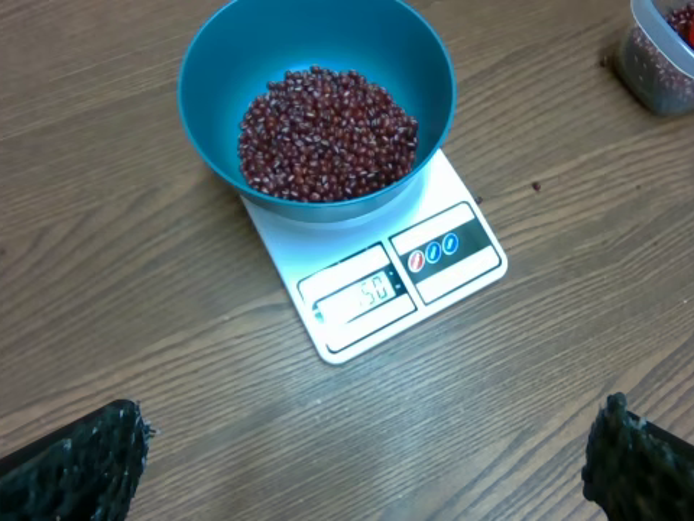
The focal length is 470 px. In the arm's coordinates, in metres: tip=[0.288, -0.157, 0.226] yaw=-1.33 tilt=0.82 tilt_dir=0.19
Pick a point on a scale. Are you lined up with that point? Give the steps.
Scale: at (378, 268)
Spot straight below the gripper: (350, 437)
Error right in the picture ≈ 0.015 m
Error up in the picture ≈ 0.113 m
Picture right, in the arm's axes = (cos(yaw), sin(yaw)) = (cos(-1.33), sin(-1.33)) = (0.238, -0.971)
Picture up, in the arm's axes = (-sin(yaw), cos(yaw)) = (0.971, 0.238)
Move = error right · picture right + error up · picture up = 0.015 · (0.238, -0.971) + 0.113 · (0.971, 0.238) = (0.113, 0.012) m
Target = tip + move = (0.288, -0.157) + (0.113, 0.012) = (0.401, -0.145) m
Distance to move = √(0.113² + 0.012²) = 0.114 m
Lined up (within 0.02 m)? 0.114 ≥ 0.02, so no
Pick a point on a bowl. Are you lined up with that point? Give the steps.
Bowl: at (262, 38)
Spot straight below the gripper: (350, 437)
Error right in the picture ≈ -0.070 m
Error up in the picture ≈ 0.258 m
Picture right, in the arm's axes = (cos(yaw), sin(yaw)) = (cos(-1.33), sin(-1.33)) = (0.238, -0.971)
Picture up, in the arm's axes = (-sin(yaw), cos(yaw)) = (0.971, 0.238)
Move = error right · picture right + error up · picture up = -0.070 · (0.238, -0.971) + 0.258 · (0.971, 0.238) = (0.234, 0.129) m
Target = tip + move = (0.288, -0.157) + (0.234, 0.129) = (0.522, -0.028) m
Distance to move = √(0.234² + 0.129²) = 0.267 m
Lined up (within 0.02 m)? 0.267 ≥ 0.02, so no
